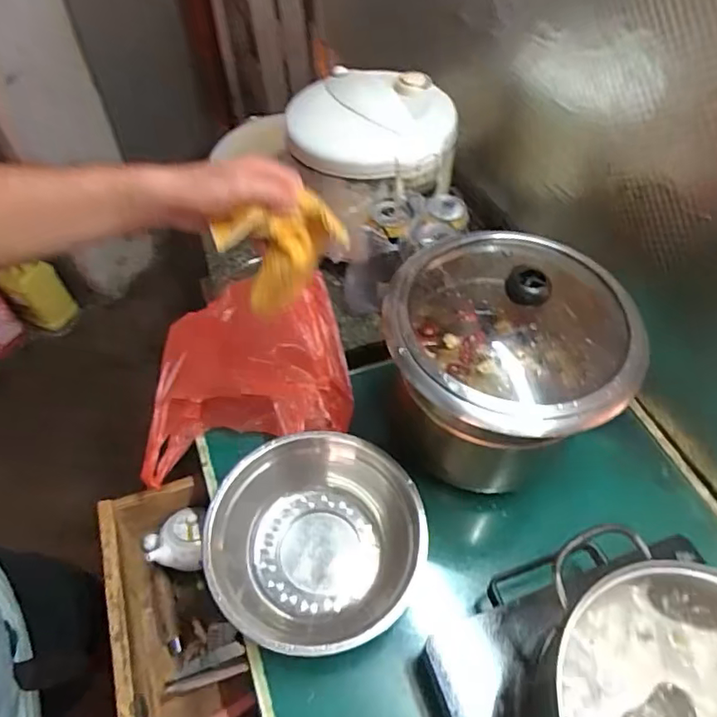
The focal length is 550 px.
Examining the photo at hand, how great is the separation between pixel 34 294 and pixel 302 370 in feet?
4.616

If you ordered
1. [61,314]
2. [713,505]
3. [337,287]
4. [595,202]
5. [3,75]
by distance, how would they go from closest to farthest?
[713,505] < [595,202] < [337,287] < [3,75] < [61,314]

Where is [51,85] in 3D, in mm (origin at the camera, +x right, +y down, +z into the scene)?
(-763, -676, 1364)

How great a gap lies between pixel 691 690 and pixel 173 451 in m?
0.587

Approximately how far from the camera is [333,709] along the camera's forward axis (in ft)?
1.914

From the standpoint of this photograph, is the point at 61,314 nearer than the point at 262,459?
No

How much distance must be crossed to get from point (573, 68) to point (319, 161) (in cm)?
36.7

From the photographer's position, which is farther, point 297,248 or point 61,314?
point 61,314

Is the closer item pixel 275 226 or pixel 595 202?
pixel 275 226

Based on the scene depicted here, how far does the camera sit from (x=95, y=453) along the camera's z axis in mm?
1477

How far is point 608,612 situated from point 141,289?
198.0cm

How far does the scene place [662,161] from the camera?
665 millimetres

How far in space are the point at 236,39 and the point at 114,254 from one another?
919mm

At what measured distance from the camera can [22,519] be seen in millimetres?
1415

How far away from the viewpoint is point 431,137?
31.25 inches

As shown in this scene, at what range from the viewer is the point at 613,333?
547 mm

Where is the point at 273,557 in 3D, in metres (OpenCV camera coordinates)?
(-0.099, 0.232, 0.642)

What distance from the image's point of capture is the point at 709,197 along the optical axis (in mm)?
611

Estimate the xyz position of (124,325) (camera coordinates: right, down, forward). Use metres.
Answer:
(-0.864, -0.121, 2.026)

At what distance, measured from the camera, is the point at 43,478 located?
144.4 centimetres

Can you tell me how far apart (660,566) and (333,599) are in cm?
33.5

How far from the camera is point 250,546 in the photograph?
0.625 metres

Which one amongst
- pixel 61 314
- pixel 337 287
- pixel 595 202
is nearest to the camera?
pixel 595 202
